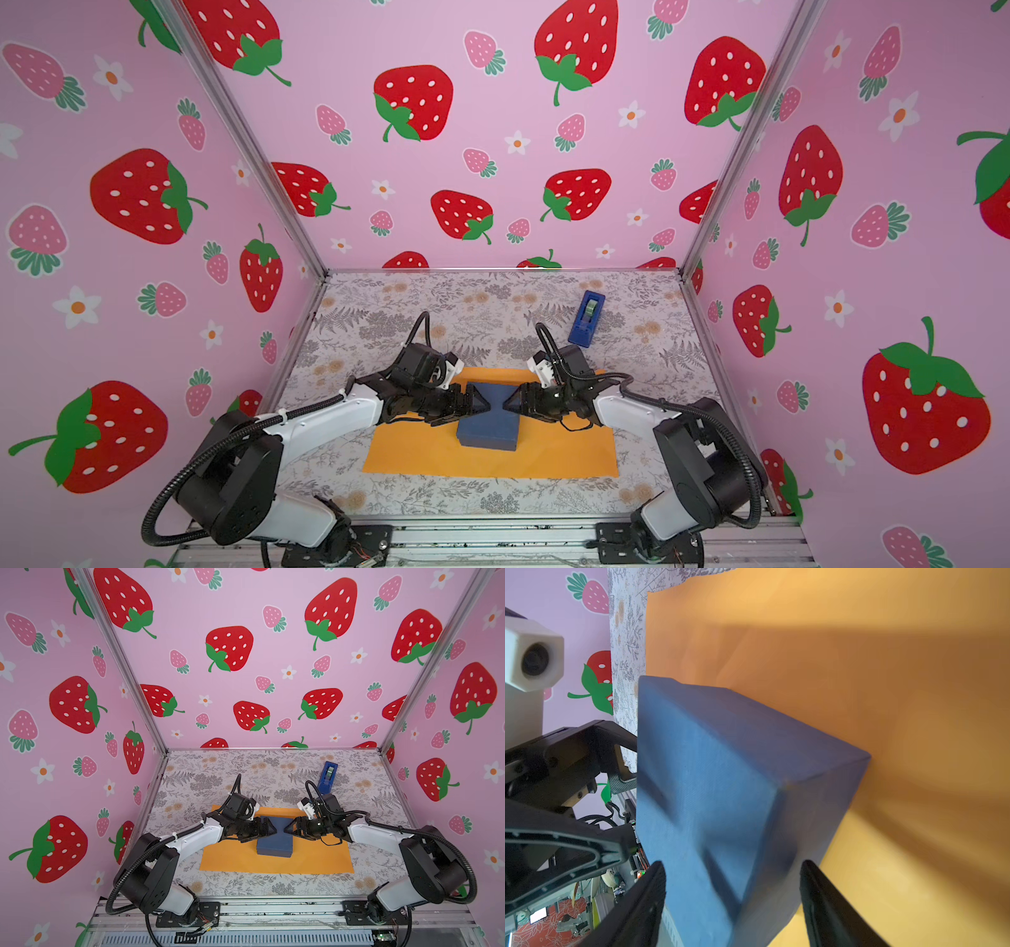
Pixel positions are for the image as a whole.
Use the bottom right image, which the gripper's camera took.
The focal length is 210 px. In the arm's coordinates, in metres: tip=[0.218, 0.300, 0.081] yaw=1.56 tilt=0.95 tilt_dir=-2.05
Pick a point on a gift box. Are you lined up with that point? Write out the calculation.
Gift box: at (712, 781)
Spot straight below the gripper: (730, 873)
Error right in the picture ≈ -0.002 m
Error up in the picture ≈ 0.040 m
Picture right, in the arm's axes = (cos(yaw), sin(yaw)) = (cos(1.56), sin(1.56)) = (0.011, 1.000)
Picture up, in the arm's axes = (-sin(yaw), cos(yaw)) = (-1.000, 0.011)
Move = error right × picture right + error up × picture up = -0.002 × (0.011, 1.000) + 0.040 × (-1.000, 0.011) = (-0.040, -0.002) m
Goal = tip + move = (0.218, 0.300) + (-0.040, -0.002) = (0.178, 0.298) m
Length of the move = √((-0.040)² + (-0.002)²) = 0.040 m
Lined up (within 0.02 m)? 0.040 ≥ 0.02, so no
